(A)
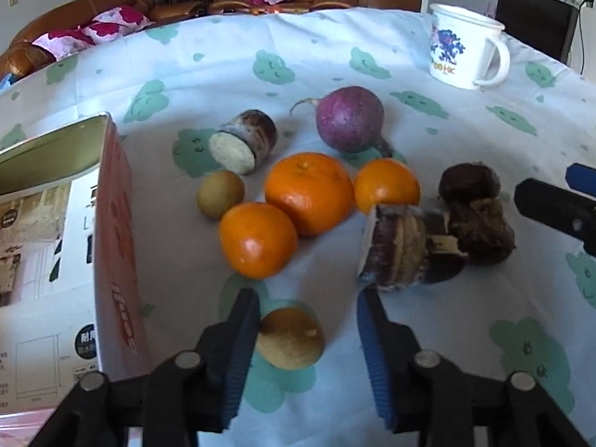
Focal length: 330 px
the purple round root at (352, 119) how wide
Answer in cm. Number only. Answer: 4.8
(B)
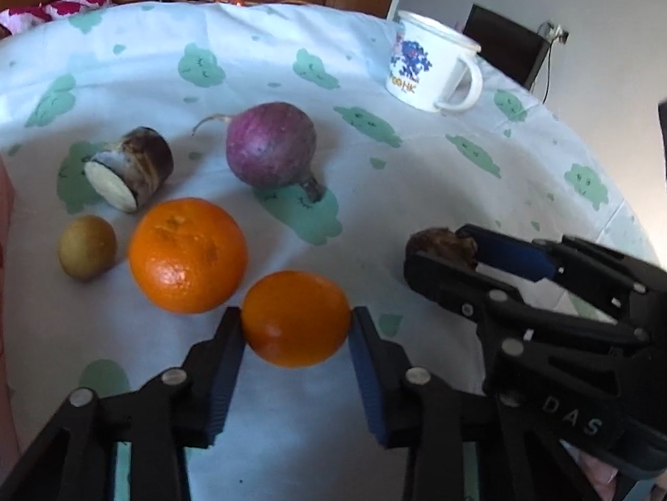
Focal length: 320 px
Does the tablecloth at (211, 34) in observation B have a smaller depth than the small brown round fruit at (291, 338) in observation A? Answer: No
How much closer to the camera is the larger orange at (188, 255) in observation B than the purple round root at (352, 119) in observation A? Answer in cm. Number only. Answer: 10.4
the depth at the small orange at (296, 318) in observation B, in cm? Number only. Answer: 10.1
